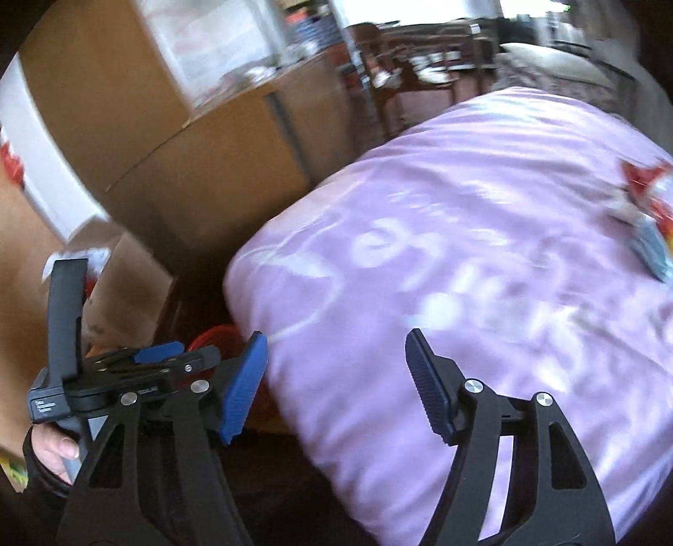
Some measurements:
| the purple bed located at <462, 273> camera distance (inches) | 8 |
| the point at <430, 291> z-depth (inches) | 8 |
| which nearer the point at <486, 420> vs the point at <430, 322> | point at <486, 420> |
| the point at <481, 355> ↔ the point at <430, 291> distance (inches) | 3 |
| the point at <481, 355> observed depth (inches) | 6 |
| sensor-to-point at <227, 185> distance (inches) | 17 |
| depth order the point at <494, 152> vs the point at <523, 409> - farther | point at <494, 152> |
| the purple bed located at <462, 273> distance from the point at <486, 420> (inches) | 6 |
